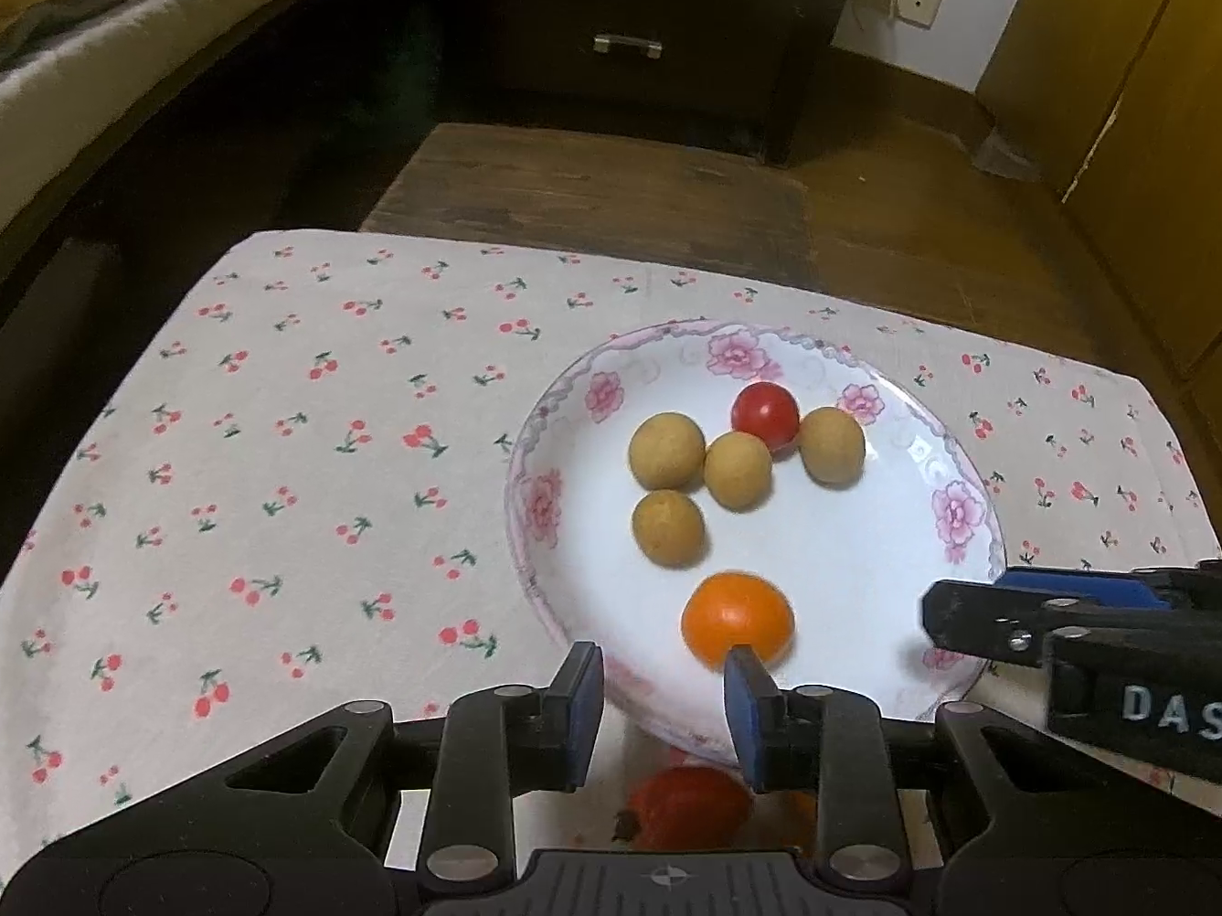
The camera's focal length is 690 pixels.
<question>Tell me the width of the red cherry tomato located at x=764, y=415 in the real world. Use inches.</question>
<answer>about 1.1 in</answer>
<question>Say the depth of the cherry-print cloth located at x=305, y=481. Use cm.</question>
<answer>about 24.1 cm</answer>
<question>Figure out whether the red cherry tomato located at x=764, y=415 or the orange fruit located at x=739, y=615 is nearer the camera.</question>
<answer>the orange fruit</answer>
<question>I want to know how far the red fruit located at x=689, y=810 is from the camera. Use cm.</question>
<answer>about 18.2 cm</answer>
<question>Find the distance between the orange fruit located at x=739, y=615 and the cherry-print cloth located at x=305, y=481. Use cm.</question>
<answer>about 17.2 cm</answer>
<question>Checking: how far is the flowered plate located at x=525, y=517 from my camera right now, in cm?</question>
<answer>about 21.8 cm</answer>
